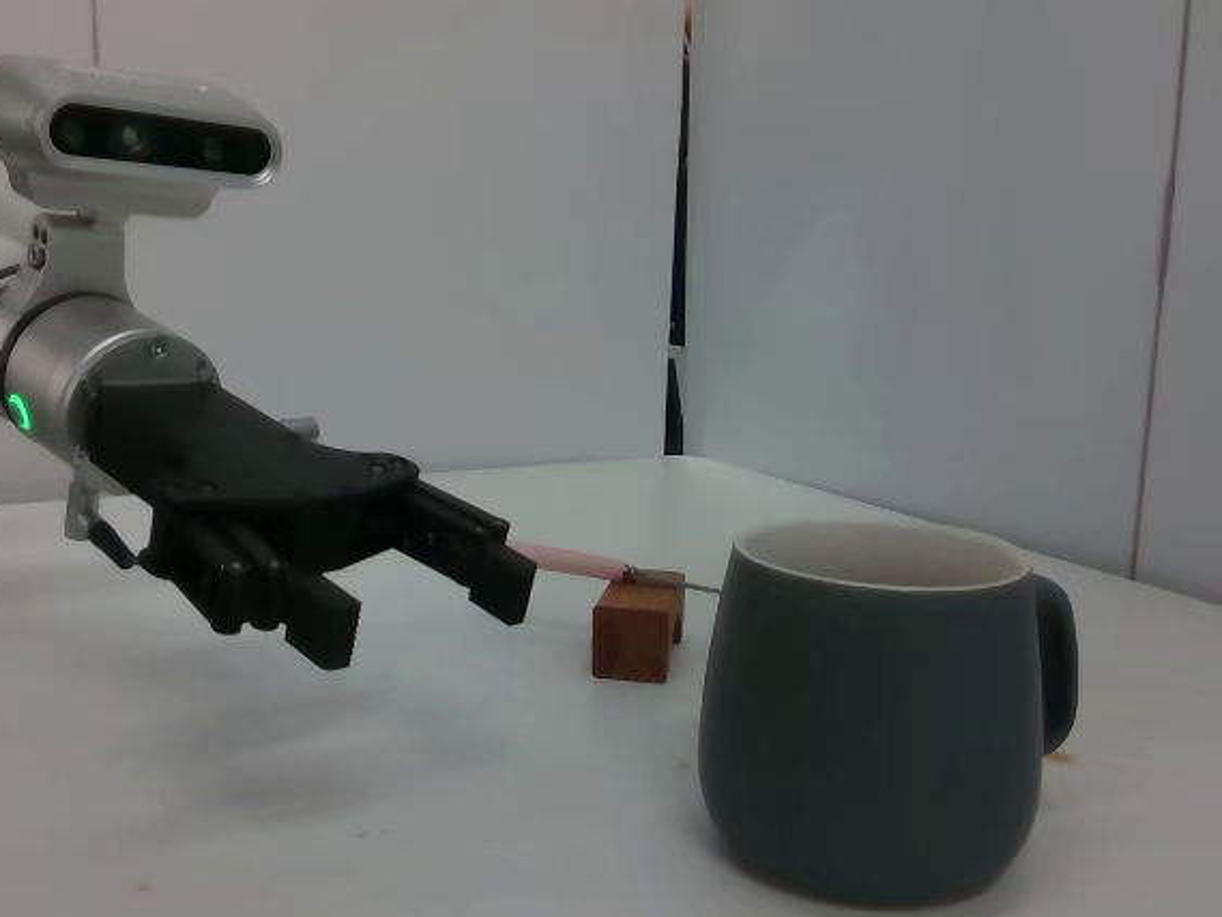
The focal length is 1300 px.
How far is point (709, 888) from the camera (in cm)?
35.5
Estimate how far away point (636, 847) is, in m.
0.376
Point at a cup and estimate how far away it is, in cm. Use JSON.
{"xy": [890, 692], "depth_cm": 32.4}
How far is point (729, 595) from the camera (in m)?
0.358
